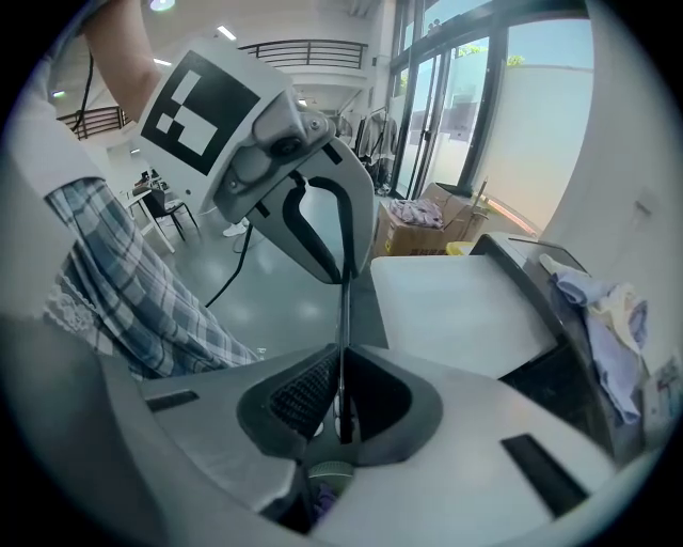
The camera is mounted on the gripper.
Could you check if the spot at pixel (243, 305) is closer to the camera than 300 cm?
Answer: Yes.
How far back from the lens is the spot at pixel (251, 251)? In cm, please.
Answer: Around 152 cm.
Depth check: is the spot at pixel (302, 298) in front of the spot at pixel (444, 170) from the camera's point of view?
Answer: Yes.
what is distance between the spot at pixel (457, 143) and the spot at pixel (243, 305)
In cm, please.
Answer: Around 262 cm.
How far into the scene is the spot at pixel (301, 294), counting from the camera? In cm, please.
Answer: Around 120 cm.
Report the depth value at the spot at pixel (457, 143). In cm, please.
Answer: Around 129 cm.
